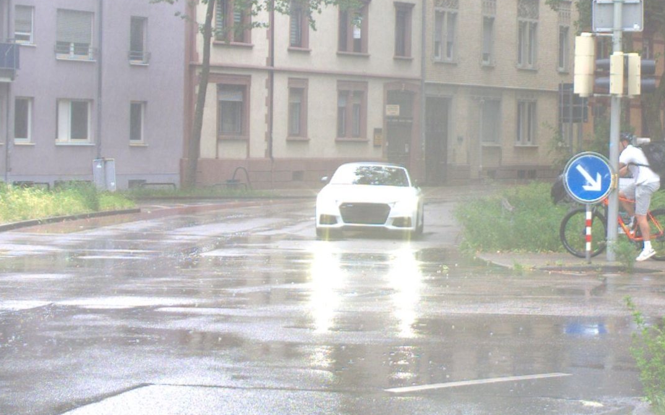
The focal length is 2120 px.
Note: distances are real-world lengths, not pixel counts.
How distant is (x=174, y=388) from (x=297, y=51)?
65744 millimetres

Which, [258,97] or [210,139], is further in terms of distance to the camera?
[258,97]

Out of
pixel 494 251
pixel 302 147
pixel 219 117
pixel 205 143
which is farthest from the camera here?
pixel 302 147

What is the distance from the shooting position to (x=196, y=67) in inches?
2859

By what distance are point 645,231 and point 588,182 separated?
10.3 ft

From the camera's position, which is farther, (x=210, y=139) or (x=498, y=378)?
(x=210, y=139)

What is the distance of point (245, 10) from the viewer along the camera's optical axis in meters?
68.0

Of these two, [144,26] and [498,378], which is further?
[144,26]

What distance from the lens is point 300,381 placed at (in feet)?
42.5

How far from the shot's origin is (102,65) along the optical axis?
6828 centimetres

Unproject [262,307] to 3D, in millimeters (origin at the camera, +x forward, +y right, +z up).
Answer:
(18421, -607, -863)

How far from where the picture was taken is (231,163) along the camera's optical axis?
243ft

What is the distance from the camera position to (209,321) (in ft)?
54.8

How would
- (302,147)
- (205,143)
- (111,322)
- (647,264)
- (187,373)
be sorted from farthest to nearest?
(302,147) > (205,143) > (647,264) > (111,322) > (187,373)

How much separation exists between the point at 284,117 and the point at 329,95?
3.55m

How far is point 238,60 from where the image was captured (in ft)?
244

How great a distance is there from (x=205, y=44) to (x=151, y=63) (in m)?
3.08

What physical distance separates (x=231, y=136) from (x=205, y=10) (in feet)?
15.0

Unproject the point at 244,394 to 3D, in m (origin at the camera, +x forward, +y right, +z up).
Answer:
(12.16, -0.50, -1.06)

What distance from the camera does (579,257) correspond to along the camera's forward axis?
90.7 feet

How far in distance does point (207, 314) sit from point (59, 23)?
49925 mm

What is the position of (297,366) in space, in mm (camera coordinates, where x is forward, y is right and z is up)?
(13573, -221, -1009)

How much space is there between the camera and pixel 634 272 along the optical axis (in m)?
27.2
